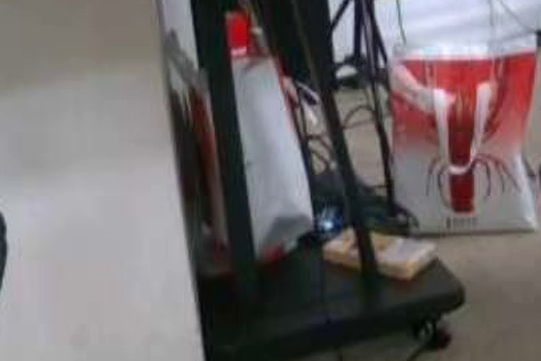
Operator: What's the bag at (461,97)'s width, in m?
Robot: Around 0.26 m.
